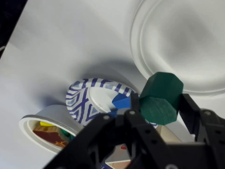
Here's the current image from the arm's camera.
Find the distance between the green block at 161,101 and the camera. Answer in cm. About 14.9 cm from the camera.
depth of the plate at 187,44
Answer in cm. About 18.6 cm from the camera.
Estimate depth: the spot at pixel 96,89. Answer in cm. Roughly 29.6 cm.
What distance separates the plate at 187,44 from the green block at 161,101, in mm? approx 81 mm
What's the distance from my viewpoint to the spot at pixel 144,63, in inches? Roughly 8.2 in.
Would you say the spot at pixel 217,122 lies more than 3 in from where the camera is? Yes
